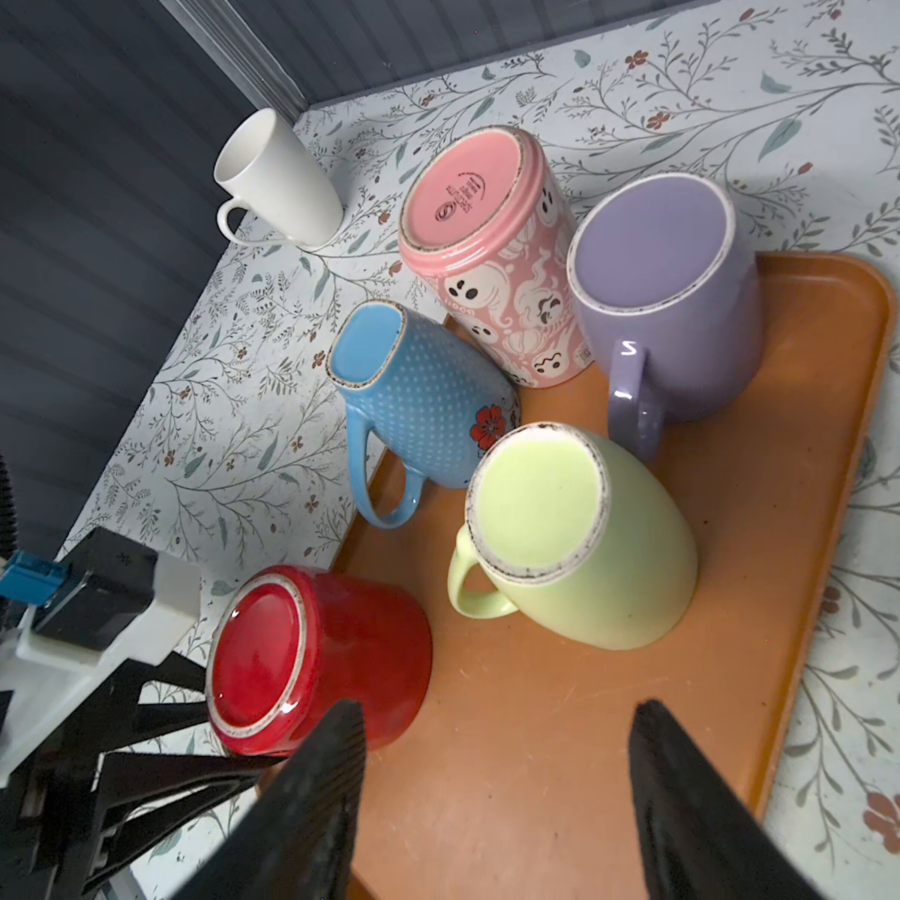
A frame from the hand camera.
**If a detector's box for the pale yellow-green mug seen at x=576, y=535 landed squarely on the red mug seen at x=321, y=639, is the box displaced to the left or right of where it belongs?**
left

**If I rotate the picture 90 degrees clockwise, is the gripper below or above the red mug seen at x=321, y=639?**
below

